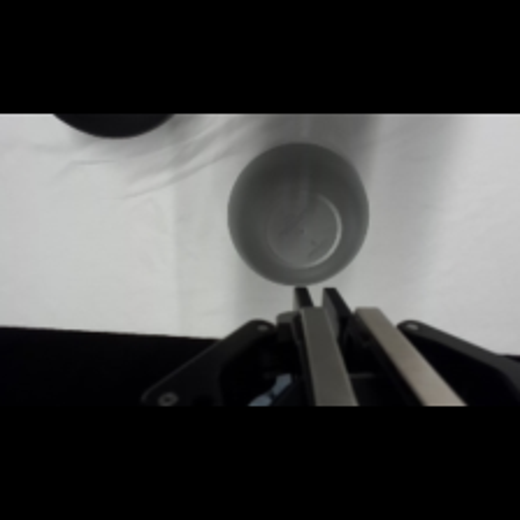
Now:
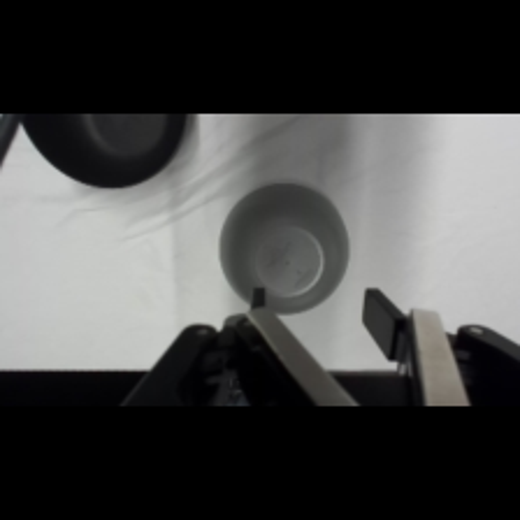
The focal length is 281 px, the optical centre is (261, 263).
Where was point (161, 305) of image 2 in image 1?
[164, 269]
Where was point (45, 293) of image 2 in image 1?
[43, 251]
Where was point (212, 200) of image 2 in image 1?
[222, 159]
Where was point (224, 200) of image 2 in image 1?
[234, 159]
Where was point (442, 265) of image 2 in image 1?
[464, 242]
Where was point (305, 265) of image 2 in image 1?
[320, 235]
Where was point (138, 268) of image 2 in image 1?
[140, 229]
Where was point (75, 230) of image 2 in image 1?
[72, 185]
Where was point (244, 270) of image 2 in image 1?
[255, 237]
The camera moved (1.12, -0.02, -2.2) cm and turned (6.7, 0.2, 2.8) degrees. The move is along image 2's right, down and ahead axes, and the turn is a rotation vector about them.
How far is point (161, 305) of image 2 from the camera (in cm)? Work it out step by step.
Match in image 1: (164, 269)
Lens distortion: small
Without the rotation = (164, 269) rotated by (-6.7, -0.2, -2.8) degrees = (163, 307)
Disparity in x = 163 − 161 = 2 px, too small to triangulate
Depth ≈ 40.2 cm
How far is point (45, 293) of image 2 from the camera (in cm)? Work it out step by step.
Match in image 1: (43, 251)
Lens distortion: small
Without the rotation = (43, 251) rotated by (-6.7, -0.2, -2.8) degrees = (41, 295)
Disparity in x = 41 − 45 = -4 px, too small to triangulate
Depth ≈ 39.6 cm
